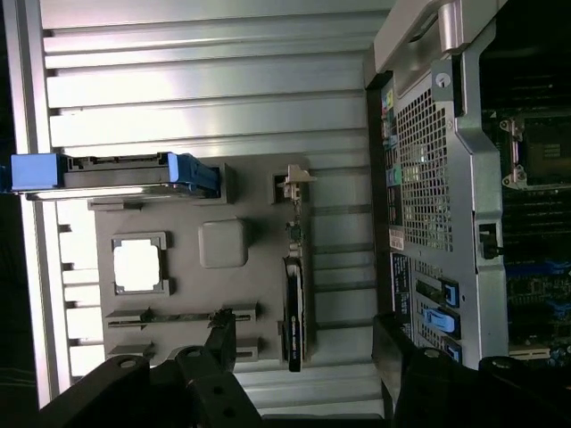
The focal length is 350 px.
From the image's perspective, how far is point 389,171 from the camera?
0.335 metres

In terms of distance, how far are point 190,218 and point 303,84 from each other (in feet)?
0.585

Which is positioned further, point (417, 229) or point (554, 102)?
point (554, 102)

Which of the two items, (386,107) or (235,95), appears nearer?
(386,107)

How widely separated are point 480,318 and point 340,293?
0.177m

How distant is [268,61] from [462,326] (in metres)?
0.296

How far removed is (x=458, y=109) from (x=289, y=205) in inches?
7.32

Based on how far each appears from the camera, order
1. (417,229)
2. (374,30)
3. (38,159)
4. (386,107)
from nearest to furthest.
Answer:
(38,159), (417,229), (386,107), (374,30)

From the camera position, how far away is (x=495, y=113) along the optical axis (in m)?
0.341

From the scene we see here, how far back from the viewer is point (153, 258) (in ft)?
1.115

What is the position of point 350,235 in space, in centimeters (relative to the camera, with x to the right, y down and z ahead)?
(6.7, 1.8, 36.2)

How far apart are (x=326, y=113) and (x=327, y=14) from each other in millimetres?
100

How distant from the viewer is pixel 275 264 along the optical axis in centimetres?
35.8

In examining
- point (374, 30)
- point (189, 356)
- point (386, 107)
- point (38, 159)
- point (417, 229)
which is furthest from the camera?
point (374, 30)

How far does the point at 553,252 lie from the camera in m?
0.345

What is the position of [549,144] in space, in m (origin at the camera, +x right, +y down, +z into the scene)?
(0.260, -0.072, 0.342)

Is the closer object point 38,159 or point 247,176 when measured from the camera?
point 38,159

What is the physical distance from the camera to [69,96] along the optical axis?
359 mm

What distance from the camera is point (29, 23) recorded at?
1.173 feet

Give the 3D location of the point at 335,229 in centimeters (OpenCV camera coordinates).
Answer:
(5.2, 1.2, 36.2)

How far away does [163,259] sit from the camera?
0.355m

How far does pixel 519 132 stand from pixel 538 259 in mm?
128

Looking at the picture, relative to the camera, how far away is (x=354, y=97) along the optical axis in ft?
1.170
